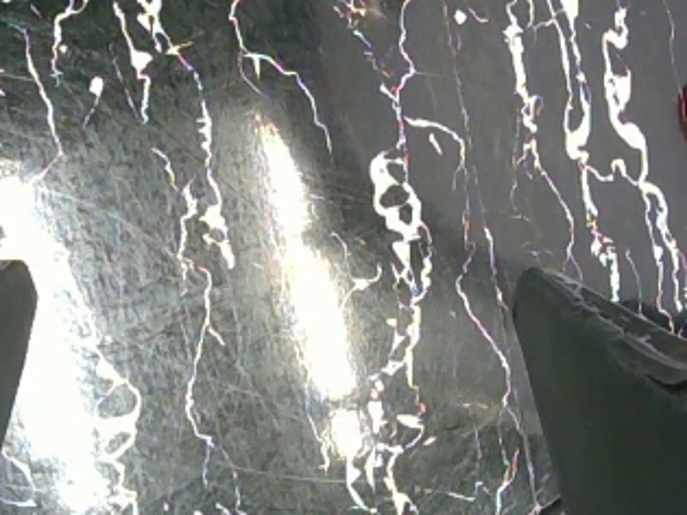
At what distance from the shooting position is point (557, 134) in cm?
45.6

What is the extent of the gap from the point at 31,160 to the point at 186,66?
2.88 inches

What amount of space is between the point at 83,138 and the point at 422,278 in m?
0.17

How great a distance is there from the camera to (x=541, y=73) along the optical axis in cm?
44.8

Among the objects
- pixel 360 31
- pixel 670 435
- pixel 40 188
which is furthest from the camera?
pixel 360 31

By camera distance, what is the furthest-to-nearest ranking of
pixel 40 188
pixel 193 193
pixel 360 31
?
pixel 360 31
pixel 193 193
pixel 40 188

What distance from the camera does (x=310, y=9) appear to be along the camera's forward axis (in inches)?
14.40

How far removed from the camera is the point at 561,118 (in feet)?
1.50

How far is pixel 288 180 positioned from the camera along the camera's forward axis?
1.196 feet

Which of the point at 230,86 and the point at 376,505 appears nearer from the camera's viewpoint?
the point at 230,86

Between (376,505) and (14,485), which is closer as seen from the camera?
(14,485)

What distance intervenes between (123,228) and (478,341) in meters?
0.19

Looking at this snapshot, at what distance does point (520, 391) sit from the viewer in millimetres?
450

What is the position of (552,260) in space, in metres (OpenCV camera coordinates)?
(0.110, 0.001, 0.459)

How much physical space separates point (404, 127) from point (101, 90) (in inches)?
5.78

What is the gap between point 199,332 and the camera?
13.59 inches

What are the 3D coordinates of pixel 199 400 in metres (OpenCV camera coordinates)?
(-0.059, 0.057, 0.347)

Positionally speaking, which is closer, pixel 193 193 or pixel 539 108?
pixel 193 193

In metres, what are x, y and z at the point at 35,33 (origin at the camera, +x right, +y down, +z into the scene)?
(-0.113, -0.082, 0.299)

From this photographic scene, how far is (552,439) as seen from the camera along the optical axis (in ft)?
0.45

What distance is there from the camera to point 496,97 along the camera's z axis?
16.94 inches

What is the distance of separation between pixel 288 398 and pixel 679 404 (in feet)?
0.94

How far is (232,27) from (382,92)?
81 millimetres
